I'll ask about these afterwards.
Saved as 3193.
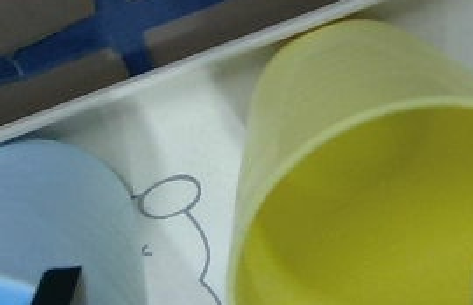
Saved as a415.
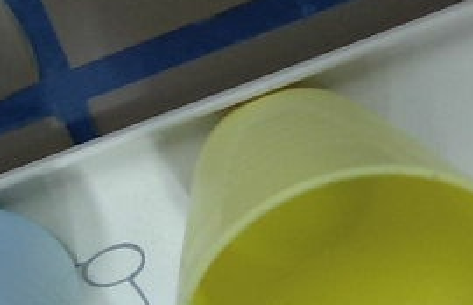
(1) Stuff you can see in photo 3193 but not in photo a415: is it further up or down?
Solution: down
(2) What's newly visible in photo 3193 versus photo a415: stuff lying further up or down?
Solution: down
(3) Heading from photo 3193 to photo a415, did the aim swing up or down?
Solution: up
